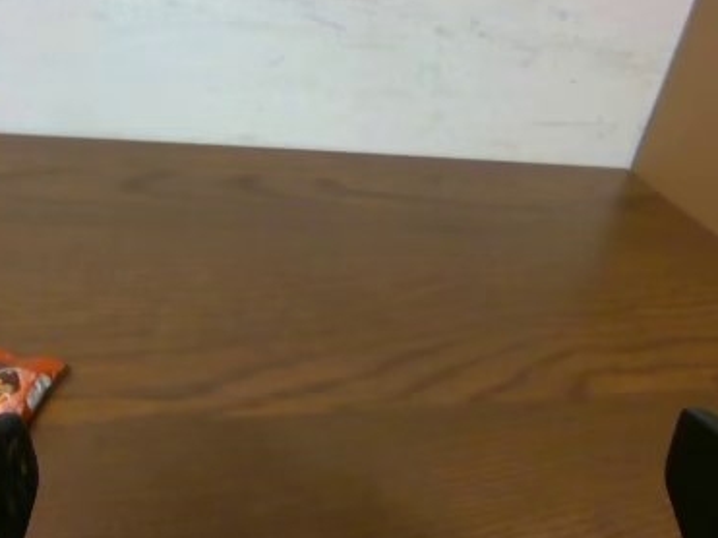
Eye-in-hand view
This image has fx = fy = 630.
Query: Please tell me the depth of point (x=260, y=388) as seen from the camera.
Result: Close to 33.2 cm.
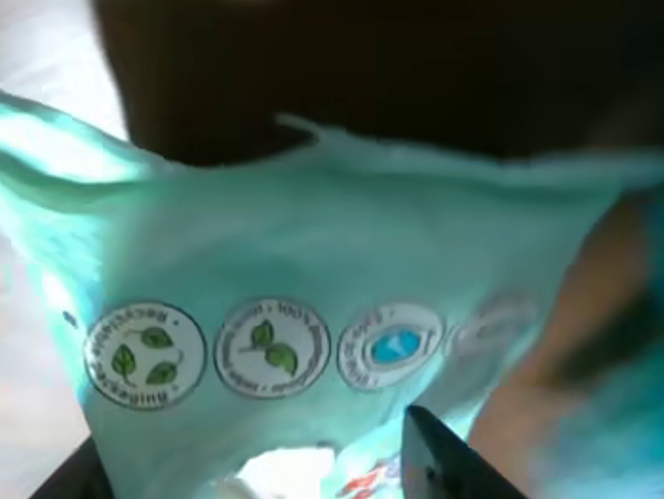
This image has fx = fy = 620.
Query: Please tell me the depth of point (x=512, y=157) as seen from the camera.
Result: Close to 10.1 cm.
